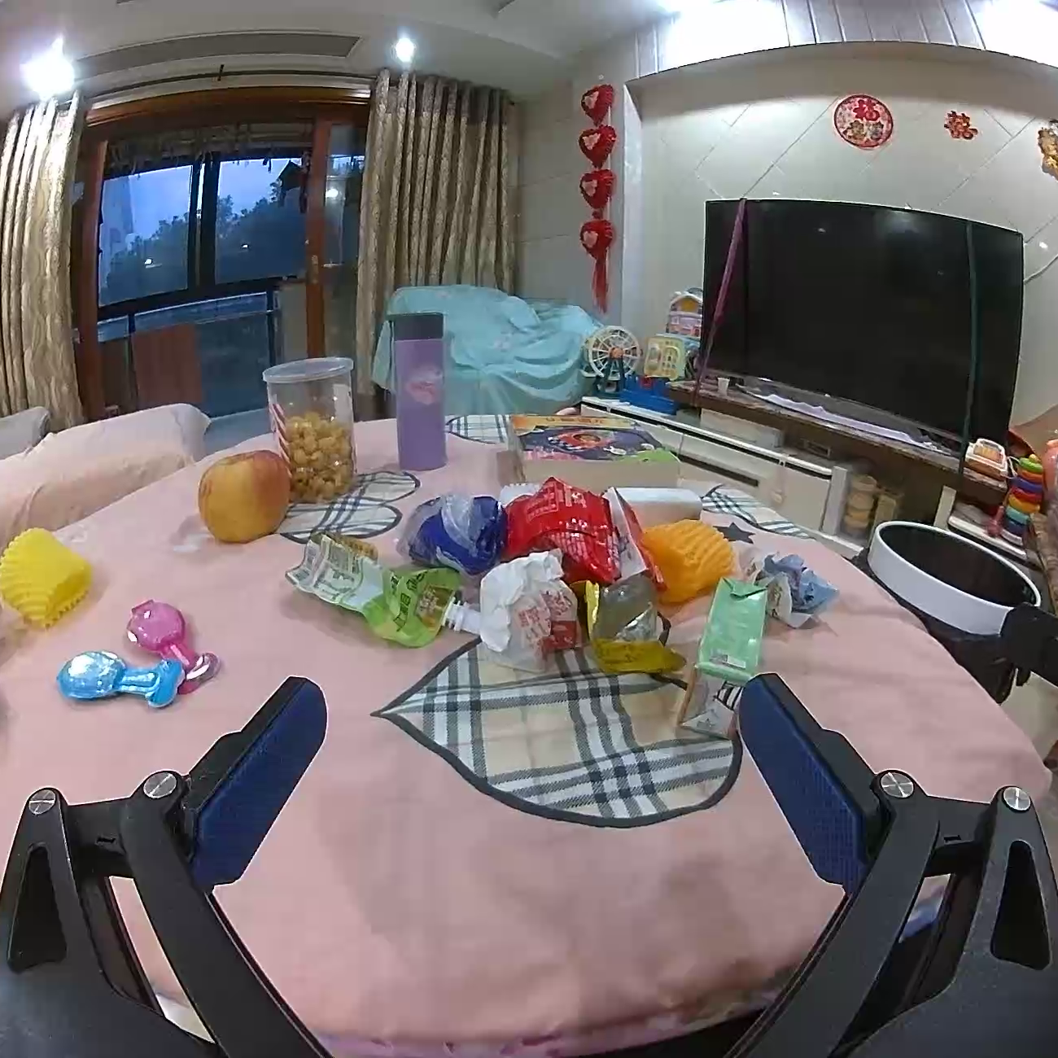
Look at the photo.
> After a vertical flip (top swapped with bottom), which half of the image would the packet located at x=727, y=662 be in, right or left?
right
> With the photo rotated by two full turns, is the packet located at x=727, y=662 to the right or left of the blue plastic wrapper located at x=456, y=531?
right
